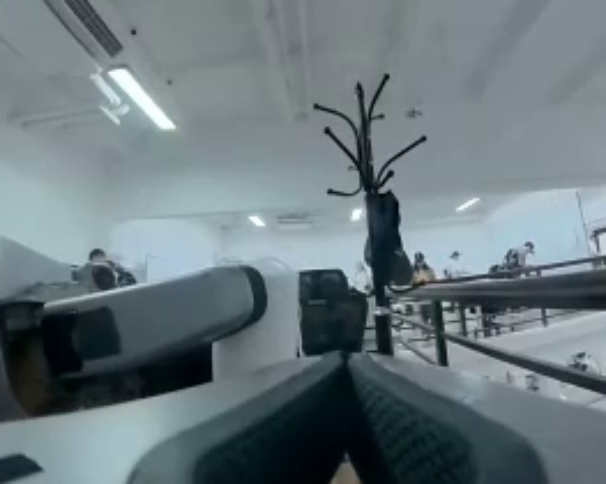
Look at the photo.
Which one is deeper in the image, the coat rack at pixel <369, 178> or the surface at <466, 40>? I think the surface at <466, 40>.
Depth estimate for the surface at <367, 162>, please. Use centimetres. 114.2 cm, roughly.
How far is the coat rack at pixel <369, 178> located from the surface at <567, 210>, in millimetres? They're about 5850 mm apart.
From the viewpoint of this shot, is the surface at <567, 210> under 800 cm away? yes
